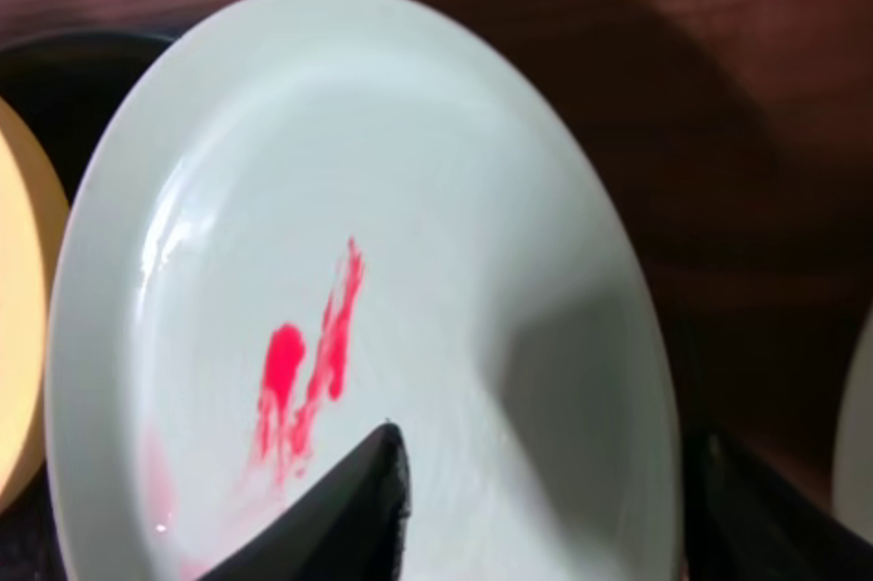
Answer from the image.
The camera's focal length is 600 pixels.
**Question:** To center the yellow plate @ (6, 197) on the gripper's axis, what sideways and vertical motion is required (inches)?
**Answer:** left by 6.5 in, then up by 0.3 in

**Question:** Looking down the gripper's axis, how far ahead of the tips is the yellow plate (inches)?
**Answer:** 4.1 in

